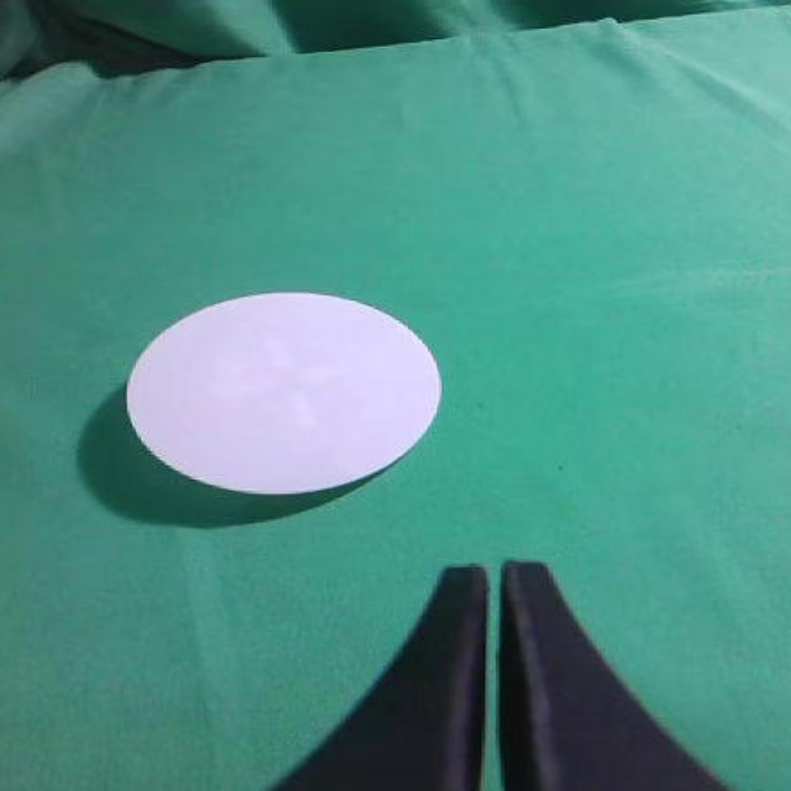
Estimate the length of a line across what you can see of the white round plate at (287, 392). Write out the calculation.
Actual size ≈ 11.8 cm
Edges: (127, 393), (441, 393)
Apparent size = 441 - 127 = 314 px
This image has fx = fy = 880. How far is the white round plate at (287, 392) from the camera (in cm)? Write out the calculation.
Distance from the camera = focal length · actual size / apparent size = 880 · 11.8 / 314 = 33.1 cm
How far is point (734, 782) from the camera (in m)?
0.224
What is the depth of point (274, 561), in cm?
28.5
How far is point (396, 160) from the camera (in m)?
0.507
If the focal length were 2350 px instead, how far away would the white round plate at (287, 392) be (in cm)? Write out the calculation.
Distance from the camera = focal length · actual size / apparent size = 2350 · 11.8 / 314 = 88.3 cm
